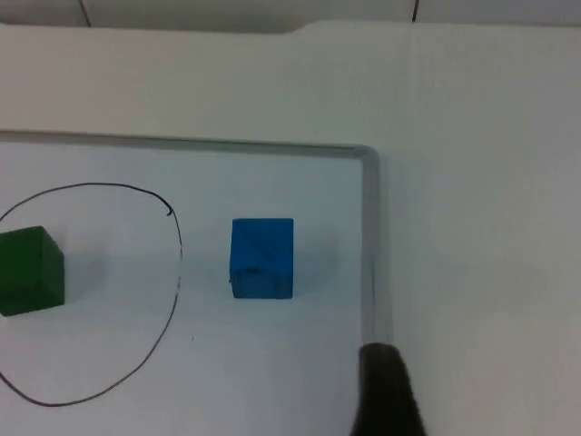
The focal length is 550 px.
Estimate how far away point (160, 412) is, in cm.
40.7
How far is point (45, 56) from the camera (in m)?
0.626
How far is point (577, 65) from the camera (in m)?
0.606
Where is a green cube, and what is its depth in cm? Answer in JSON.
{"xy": [32, 272], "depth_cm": 41.5}
